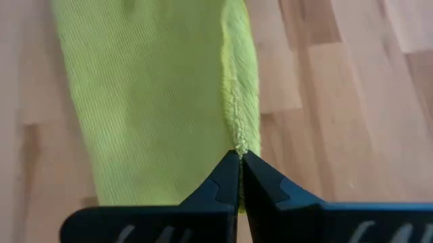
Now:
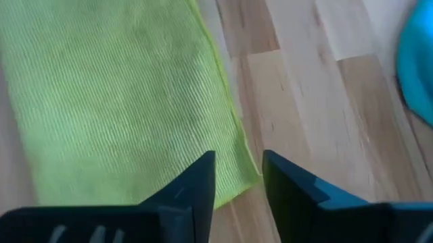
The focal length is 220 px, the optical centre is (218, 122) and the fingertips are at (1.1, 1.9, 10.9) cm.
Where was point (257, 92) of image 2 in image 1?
[317, 85]
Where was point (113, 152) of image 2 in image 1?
[158, 146]
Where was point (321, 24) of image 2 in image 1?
[385, 14]
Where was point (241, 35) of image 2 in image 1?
[301, 27]
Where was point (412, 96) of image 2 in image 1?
out of view
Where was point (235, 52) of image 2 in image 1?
[295, 45]
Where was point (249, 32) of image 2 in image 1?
[310, 24]
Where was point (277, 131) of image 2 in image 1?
[337, 125]
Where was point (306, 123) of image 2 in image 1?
[368, 116]
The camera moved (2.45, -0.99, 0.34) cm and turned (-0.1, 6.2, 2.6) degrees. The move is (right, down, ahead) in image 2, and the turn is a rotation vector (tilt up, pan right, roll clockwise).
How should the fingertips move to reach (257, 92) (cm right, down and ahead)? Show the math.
Same point in image 1: (317, 85)
Lens distortion: small
Without the rotation = (317, 85) rotated by (0.1, -6.2, -2.6) degrees = (288, 82)
Shift in x = 288 - 257 = 31 px
Pixels from centre = 288 - 218 = 70 px
Depth = (focal length · move right - pixels from centre · move ahead) / shift = (220 · 2.45 - 70 · 0.34) / 31 = (539 - 23.8) / 31 = 515.2 / 31 = 16.6 cm
Right of the camera = (x - centre x) · depth / focal length = (257 - 218) · 16.6 / 220 = 2.9 cm
Down from the camera = (y - centre y) · depth / focal length = (92 - 122) · 16.6 / 220 = -2.3 cm
From the fingertips = (right, down, depth) - fingertips = (2.9, -2.3, 16.6) - (1.1, 1.9, 10.9) = (1.8, -4.2, 5.7) cm
Would closing now pinch that exact spot? no
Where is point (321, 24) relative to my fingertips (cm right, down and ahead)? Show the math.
Same point in image 1: (385, 14)
Lens distortion: small
Without the rotation = (385, 14) rotated by (0.1, -6.2, -2.6) degrees = (346, 15)
Shift in x = 346 - 321 = 25 px
Pixels from centre = 346 - 218 = 128 px
Depth = (focal length · move right - pixels from centre · move ahead) / shift = (220 · 2.45 - 128 · 0.34) / 25 = (539 - 43.52) / 25 = 495.48 / 25 = 19.8 cm
Right of the camera = (x - centre x) · depth / focal length = (321 - 218) · 19.8 / 220 = 9.3 cm
Down from the camera = (y - centre y) · depth / focal length = (24 - 122) · 19.8 / 220 = -8.8 cm
From the fingertips = (right, down, depth) - fingertips = (9.3, -8.8, 19.8) - (1.1, 1.9, 10.9) = (8.2, -10.7, 8.9) cm
Would closing now pinch that exact spot? no
